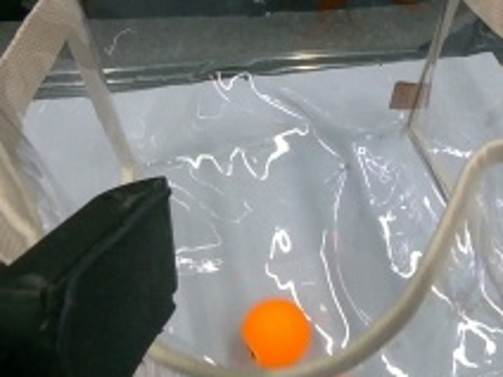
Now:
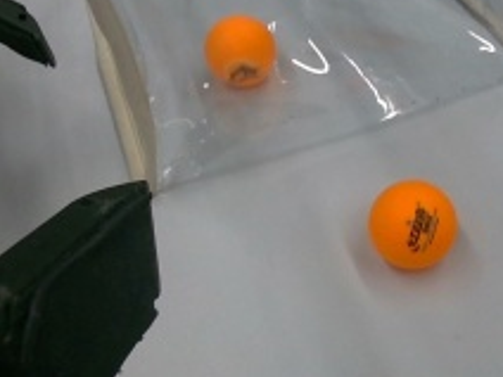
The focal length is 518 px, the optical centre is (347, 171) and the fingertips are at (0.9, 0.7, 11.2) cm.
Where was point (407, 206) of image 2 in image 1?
out of view
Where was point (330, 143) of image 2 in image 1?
out of view
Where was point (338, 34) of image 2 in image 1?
[357, 288]
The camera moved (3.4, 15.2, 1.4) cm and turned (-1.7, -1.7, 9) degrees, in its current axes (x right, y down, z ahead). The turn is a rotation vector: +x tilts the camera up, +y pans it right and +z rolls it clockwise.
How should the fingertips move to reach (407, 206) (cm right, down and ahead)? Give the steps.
Same point in image 1: out of view, so can't triangulate
Estimated depth: about 21.9 cm
Right of the camera = (x - centre x) * depth / focal length = (407 - 347) * 21.9 / 518 = 2.5 cm
Down from the camera = (y - centre y) * depth / focal length = (206 - 171) * 21.9 / 518 = 1.5 cm
Offset = (right, down, depth) - fingertips = (2.5, 1.5, 21.9) - (0.9, 0.7, 11.2) = (1.6, 0.8, 10.7) cm
Between the fingers? no
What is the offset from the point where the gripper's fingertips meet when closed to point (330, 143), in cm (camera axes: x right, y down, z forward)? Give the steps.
Same point in image 1: out of view, so can't triangulate
Estimated depth: about 28.4 cm
Right of the camera = (x - centre x) * depth / focal length = (330 - 347) * 28.4 / 518 = -0.9 cm
Down from the camera = (y - centre y) * depth / focal length = (143 - 171) * 28.4 / 518 = -1.5 cm
Offset = (right, down, depth) - fingertips = (-0.9, -1.5, 28.4) - (0.9, 0.7, 11.2) = (-1.8, -2.2, 17.2) cm
Between the fingers? no
